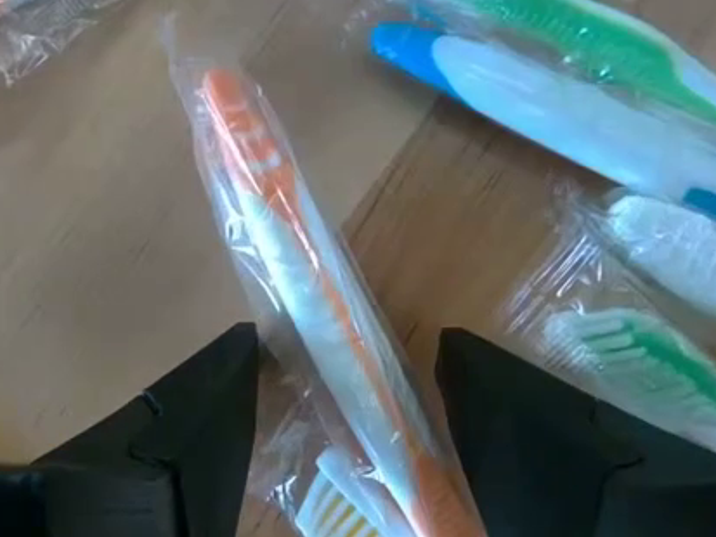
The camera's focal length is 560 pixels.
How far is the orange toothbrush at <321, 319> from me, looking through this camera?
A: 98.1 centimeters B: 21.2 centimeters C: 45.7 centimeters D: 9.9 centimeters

D

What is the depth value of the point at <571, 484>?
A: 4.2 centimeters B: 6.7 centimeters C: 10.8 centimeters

B

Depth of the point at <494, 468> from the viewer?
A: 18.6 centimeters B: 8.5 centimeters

B

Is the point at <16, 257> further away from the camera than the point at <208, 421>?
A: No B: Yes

B

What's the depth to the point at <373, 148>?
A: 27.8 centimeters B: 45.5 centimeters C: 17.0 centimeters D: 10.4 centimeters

D

